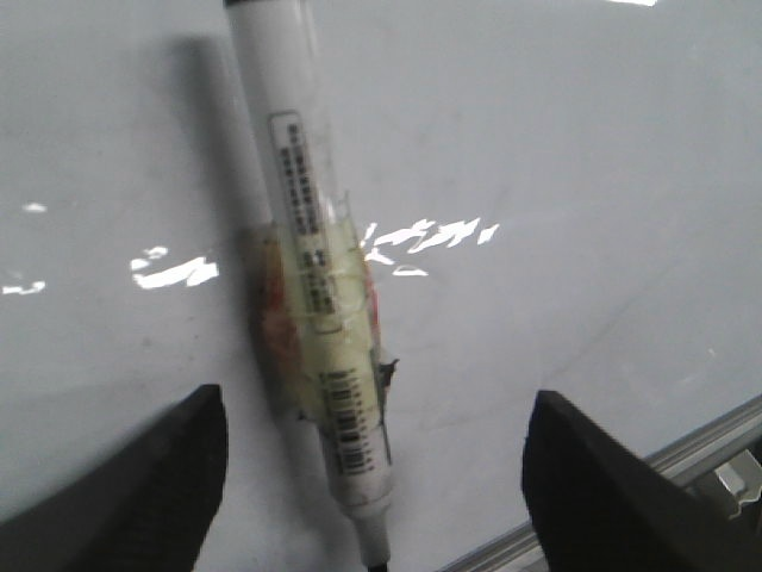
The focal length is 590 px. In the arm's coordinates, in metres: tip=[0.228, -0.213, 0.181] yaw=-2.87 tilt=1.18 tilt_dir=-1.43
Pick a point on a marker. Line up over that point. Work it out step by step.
Marker: pixel (324, 292)
Where the gripper would land: (359, 459)
Offset right in the image ≈ -0.017 m
Offset up in the image ≈ 0.019 m
Image right, in the arm's axes = (cos(yaw), sin(yaw)) = (cos(-2.87), sin(-2.87)) = (-0.963, -0.268)
Image up, in the arm's axes = (-sin(yaw), cos(yaw)) = (0.268, -0.963)
Move = offset right · image right + offset up · image up = -0.017 · (-0.963, -0.268) + 0.019 · (0.268, -0.963) = (0.021, -0.014) m
Target = tip + move = (0.228, -0.213) + (0.021, -0.014) = (0.249, -0.227) m
Length of the move = √(0.021² + (-0.014)²) = 0.025 m
Already lined up (within 0.02 m)? 0.025 ≥ 0.02, so no
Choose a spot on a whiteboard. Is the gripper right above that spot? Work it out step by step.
Whiteboard: pixel (549, 166)
Where the gripper would land: (359, 459)
Offset right in the image ≈ 0.052 m
Offset up in the image ≈ 0.099 m
Image right, in the arm's axes = (cos(yaw), sin(yaw)) = (cos(-2.87), sin(-2.87)) = (-0.963, -0.268)
Image up, in the arm's axes = (-sin(yaw), cos(yaw)) = (0.268, -0.963)
Move = offset right · image right + offset up · image up = 0.052 · (-0.963, -0.268) + 0.099 · (0.268, -0.963) = (-0.024, -0.109) m
Target = tip + move = (0.228, -0.213) + (-0.024, -0.109) = (0.204, -0.322) m
Length of the move = √((-0.024)² + (-0.109)²) = 0.112 m
Lined up (within 0.02 m)? 0.112 ≥ 0.02, so no
